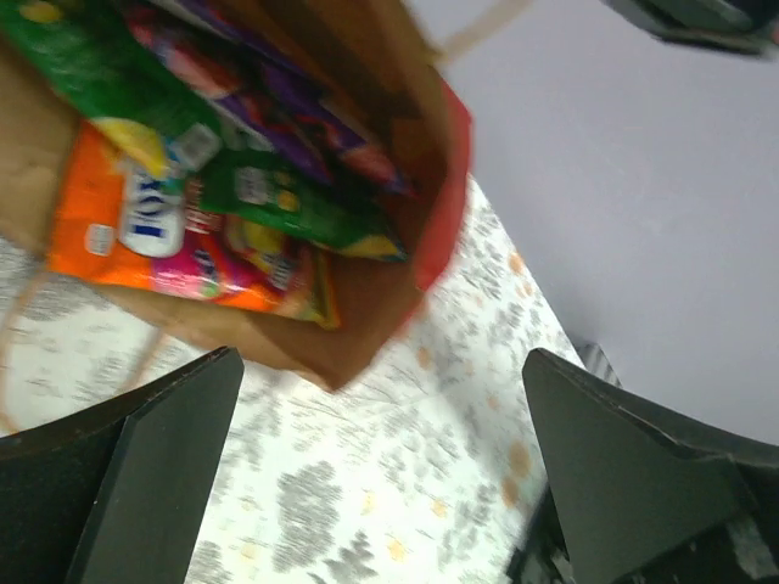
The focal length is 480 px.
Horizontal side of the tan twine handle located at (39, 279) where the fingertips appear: right
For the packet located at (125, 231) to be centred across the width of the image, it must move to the right.
